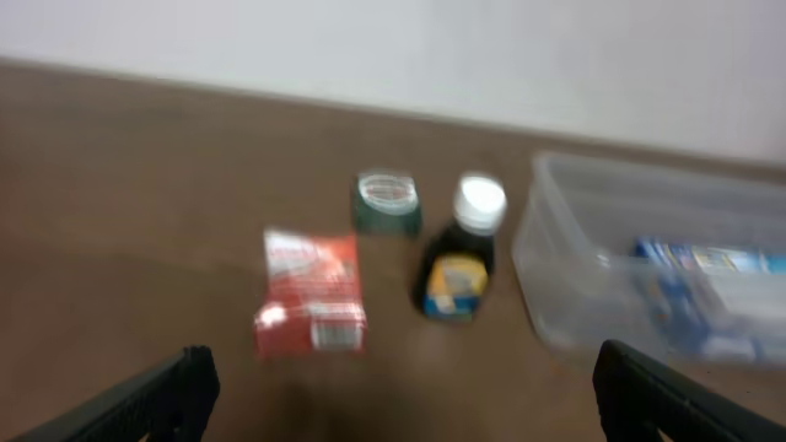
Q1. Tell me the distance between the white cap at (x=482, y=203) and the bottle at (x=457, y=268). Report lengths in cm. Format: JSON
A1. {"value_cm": 5.2}

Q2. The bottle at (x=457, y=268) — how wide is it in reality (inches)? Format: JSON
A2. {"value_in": 1.7}

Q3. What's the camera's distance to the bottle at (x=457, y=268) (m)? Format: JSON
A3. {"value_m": 0.266}

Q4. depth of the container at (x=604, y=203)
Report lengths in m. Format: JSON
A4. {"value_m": 0.354}

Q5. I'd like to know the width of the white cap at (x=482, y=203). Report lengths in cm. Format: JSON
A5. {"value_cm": 3.1}

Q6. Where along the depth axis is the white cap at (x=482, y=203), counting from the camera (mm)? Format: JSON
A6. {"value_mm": 238}

